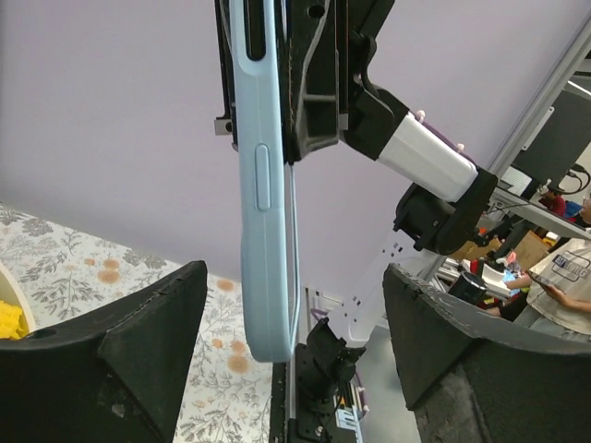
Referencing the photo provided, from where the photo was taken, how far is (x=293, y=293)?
0.365 ft

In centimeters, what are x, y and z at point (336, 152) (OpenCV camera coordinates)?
(8.6, -15.6, 77.9)

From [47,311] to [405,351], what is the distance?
640mm

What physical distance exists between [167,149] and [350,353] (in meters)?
0.551

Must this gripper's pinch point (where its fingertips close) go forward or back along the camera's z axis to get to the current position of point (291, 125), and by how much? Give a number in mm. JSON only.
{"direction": "back", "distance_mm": 19}

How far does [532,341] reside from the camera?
71mm

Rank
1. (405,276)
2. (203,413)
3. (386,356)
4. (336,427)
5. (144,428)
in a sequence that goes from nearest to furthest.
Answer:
(144,428) → (405,276) → (203,413) → (336,427) → (386,356)

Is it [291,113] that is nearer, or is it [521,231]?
[291,113]

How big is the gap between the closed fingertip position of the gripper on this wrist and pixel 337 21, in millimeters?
147

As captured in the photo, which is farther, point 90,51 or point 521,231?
point 521,231

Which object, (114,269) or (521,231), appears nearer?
(114,269)

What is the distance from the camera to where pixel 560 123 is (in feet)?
2.799

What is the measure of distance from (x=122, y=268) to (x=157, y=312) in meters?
0.709

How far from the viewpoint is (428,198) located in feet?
1.607

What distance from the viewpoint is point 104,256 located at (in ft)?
2.421

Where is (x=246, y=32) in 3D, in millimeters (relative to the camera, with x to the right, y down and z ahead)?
(-13, -51, 94)

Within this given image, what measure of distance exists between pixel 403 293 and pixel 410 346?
0.017m

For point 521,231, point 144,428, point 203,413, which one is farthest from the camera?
point 521,231

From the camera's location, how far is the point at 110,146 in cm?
76.4

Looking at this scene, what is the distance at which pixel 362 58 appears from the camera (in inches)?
11.28

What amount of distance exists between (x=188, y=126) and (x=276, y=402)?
0.559 m

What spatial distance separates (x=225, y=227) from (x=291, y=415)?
439 millimetres

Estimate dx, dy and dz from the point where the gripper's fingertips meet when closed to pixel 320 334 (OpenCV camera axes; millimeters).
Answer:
(42, 161, 443)

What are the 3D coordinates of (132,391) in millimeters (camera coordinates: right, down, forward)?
(-39, 39, 84)

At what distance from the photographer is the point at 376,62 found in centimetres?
69.9

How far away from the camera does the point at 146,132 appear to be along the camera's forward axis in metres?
0.753

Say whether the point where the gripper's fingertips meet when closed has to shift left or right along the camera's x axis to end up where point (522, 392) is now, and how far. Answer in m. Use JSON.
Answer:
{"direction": "right", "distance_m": 0.038}
